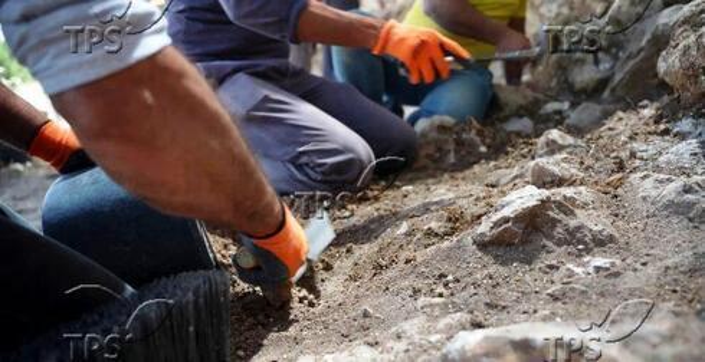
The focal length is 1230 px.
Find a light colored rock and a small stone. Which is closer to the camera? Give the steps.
Light colored rock: at (538, 221), depth ≈ 219.6 cm
Small stone: at (551, 171), depth ≈ 248.7 cm
Depths: 219.6 < 248.7
Closer to the camera: light colored rock
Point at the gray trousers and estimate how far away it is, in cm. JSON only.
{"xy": [315, 132], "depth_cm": 304.6}
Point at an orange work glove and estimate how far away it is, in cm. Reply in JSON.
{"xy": [419, 50], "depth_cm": 301.2}
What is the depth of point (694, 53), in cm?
259.5
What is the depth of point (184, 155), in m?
1.890
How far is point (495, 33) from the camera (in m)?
3.408
